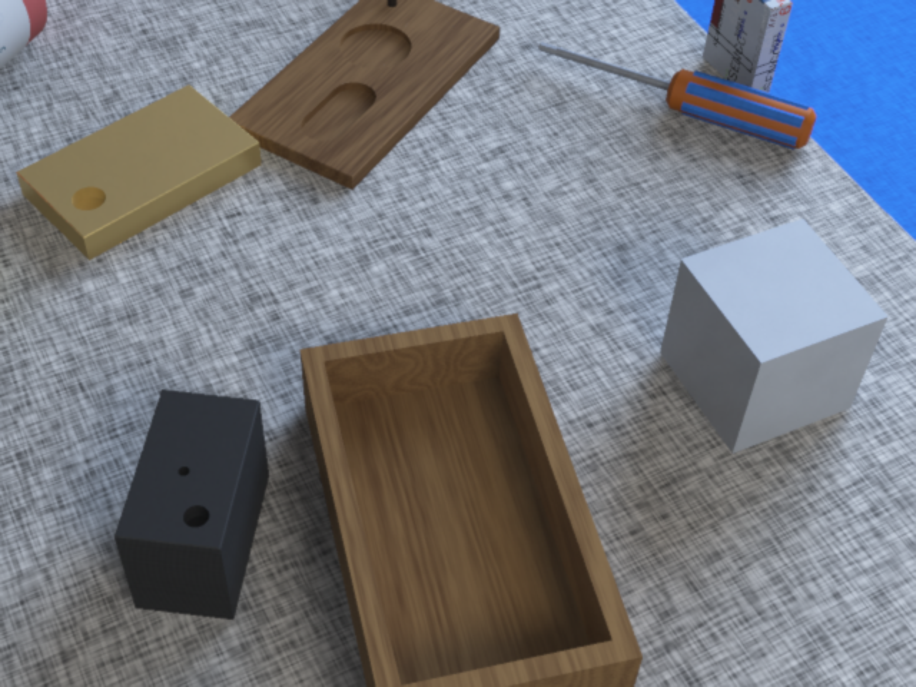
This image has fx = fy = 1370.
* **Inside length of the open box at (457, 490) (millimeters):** 148mm
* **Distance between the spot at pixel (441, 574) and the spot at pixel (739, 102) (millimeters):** 315mm
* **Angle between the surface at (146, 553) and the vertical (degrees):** 0 degrees
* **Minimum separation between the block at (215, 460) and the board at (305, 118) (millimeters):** 176mm
